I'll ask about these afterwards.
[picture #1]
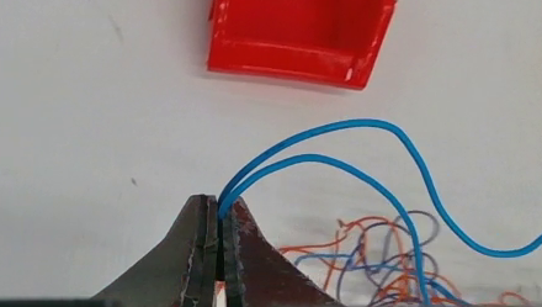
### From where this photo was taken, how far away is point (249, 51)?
38.4 centimeters

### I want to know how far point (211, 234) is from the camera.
11.1 centimeters

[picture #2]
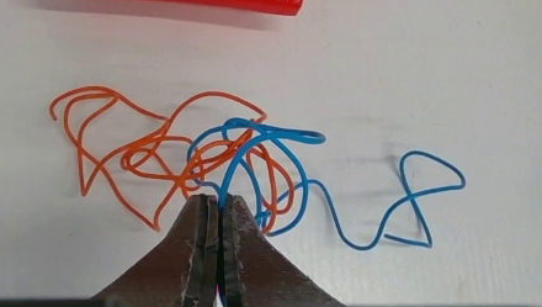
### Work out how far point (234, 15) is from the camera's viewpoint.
27.7 centimeters

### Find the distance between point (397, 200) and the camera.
27.7 centimeters

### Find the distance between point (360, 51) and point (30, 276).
20.0 centimeters

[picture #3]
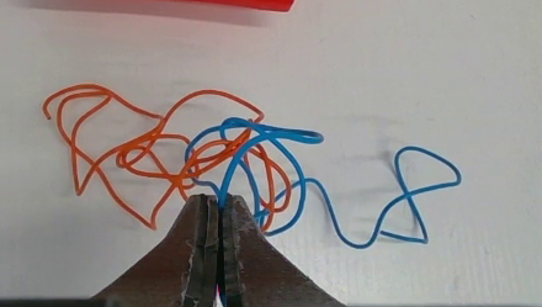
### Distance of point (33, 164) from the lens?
23.5 centimeters

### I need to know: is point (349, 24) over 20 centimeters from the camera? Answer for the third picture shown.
Yep

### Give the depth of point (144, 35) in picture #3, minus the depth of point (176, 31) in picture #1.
-15.7 centimeters

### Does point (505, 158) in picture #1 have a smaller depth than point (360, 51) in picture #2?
Nope

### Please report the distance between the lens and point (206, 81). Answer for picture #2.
26.5 centimeters

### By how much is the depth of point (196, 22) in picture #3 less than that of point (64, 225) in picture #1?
9.9 centimeters

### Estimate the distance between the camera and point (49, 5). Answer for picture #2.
25.4 centimeters

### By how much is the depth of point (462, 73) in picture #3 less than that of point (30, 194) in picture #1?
6.7 centimeters

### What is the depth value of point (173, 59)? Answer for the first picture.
41.4 centimeters

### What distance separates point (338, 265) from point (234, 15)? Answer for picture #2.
13.8 centimeters

